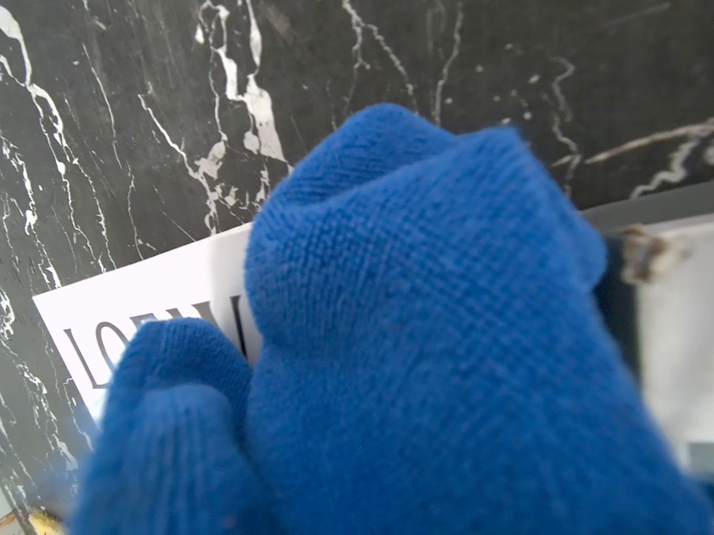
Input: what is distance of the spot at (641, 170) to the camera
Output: 8.6 cm
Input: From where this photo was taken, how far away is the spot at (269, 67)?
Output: 10.7 cm
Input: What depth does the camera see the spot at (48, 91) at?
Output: 14.4 cm
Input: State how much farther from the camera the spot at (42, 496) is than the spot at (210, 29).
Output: 21.3 cm
